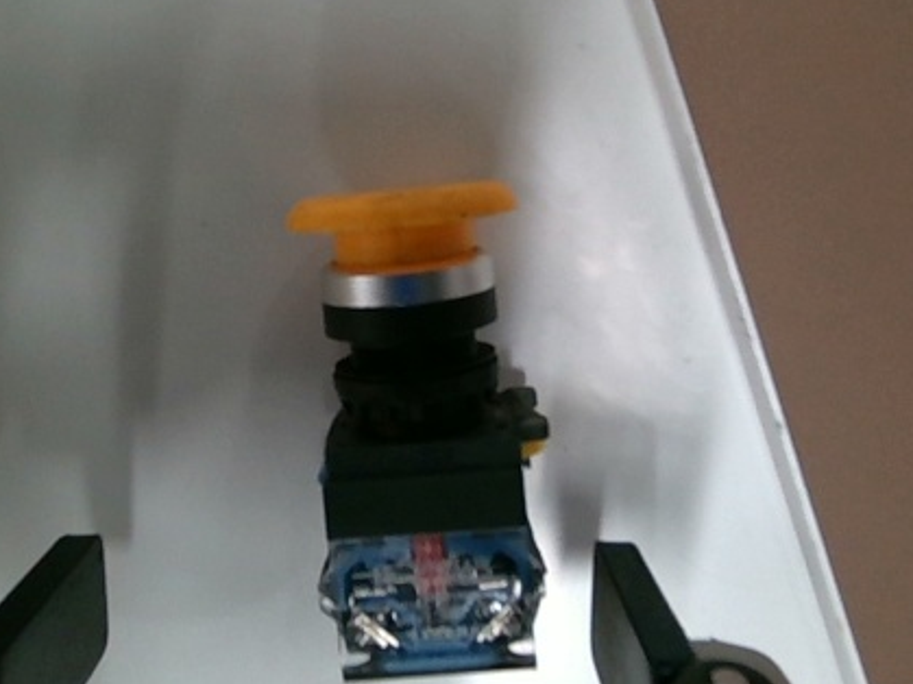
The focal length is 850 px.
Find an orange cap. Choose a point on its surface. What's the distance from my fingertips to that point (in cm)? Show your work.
Where the fingertips would meet: pixel (357, 563), depth ≈ 16.4 cm
Orange cap: pixel (399, 229), depth ≈ 13.3 cm
Ahead = object depth - fingertip depth = 13.3 - 16.4 = -3.1 cm
Right of the fingertips ≈ 0.9 cm
Down from the fingertips ≈ -6.4 cm
Straight-line distance = sqrt(ahead^2 + right^2 + down^2) = sqrt((-3.1)^2 + 0.9^2 + (-6.4)^2) = 7.2 cm
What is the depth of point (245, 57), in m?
0.162
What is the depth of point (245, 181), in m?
0.163
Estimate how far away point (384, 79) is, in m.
0.161
